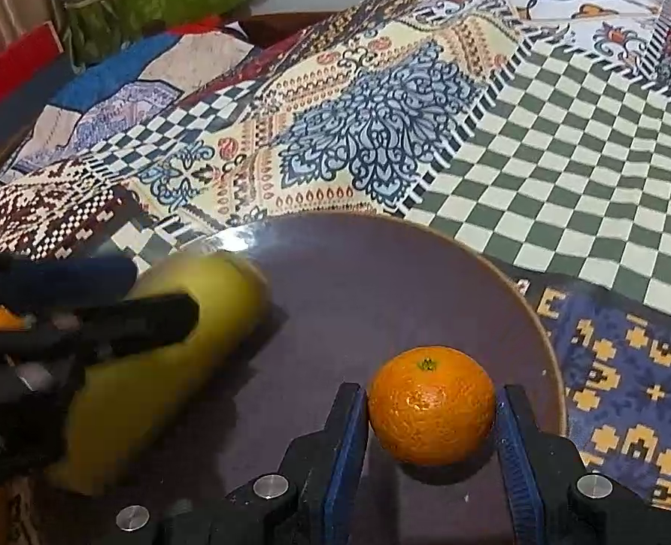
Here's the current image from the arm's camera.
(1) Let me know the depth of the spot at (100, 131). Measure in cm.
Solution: About 72.5 cm
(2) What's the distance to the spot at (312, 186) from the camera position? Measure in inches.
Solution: About 9.1 in
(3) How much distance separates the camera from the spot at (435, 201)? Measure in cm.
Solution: About 22.2 cm
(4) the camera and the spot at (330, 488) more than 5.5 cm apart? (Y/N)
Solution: Y
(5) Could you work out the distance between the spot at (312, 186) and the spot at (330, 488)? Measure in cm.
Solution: About 17.4 cm
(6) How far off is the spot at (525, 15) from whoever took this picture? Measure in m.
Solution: About 0.285 m
